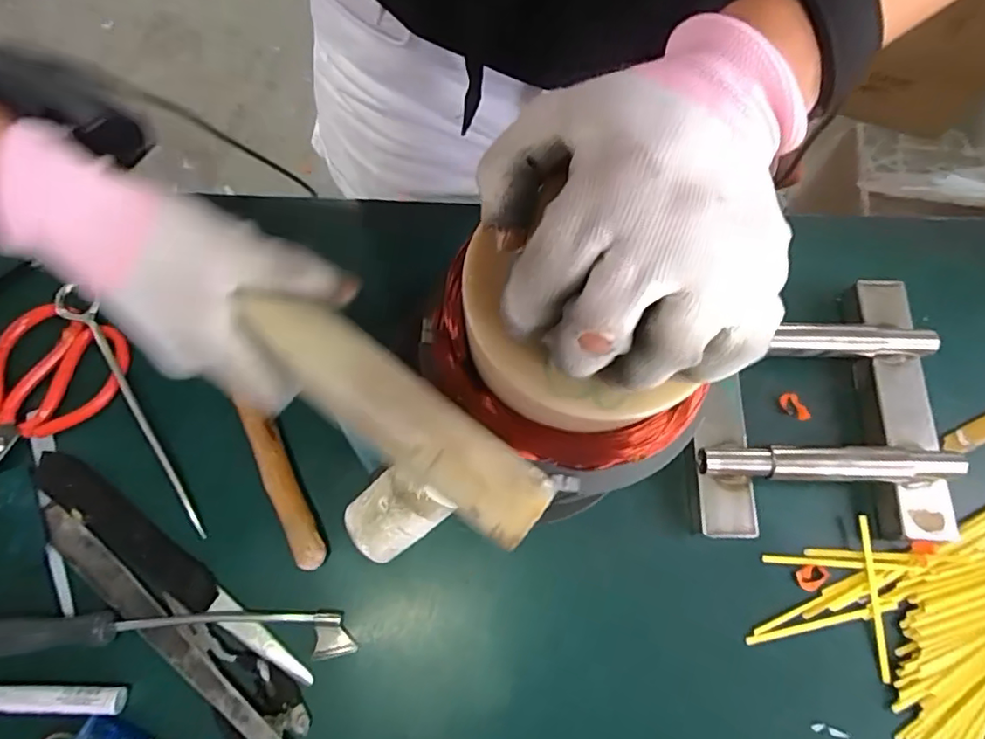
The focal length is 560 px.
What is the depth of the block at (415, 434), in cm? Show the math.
Opposite edges: (241, 291), (535, 523)
Real size ≈ 16.7 cm
Size in pixels = √((535 - 241)² + (523 - 291)²) = 375 px
Distance from the camera = focal length · real size / size in pixels = 560 · 16.7 / 375 = 24.9 cm
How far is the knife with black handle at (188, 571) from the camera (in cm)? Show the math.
Opposite edges: (79, 459), (303, 684)
Real size ≈ 21.8 cm
Size in pixels = √((303 - 79)² + (684 - 459)²) = 317 px
Distance from the camera = focal length · real size / size in pixels = 560 · 21.8 / 317 = 38.5 cm
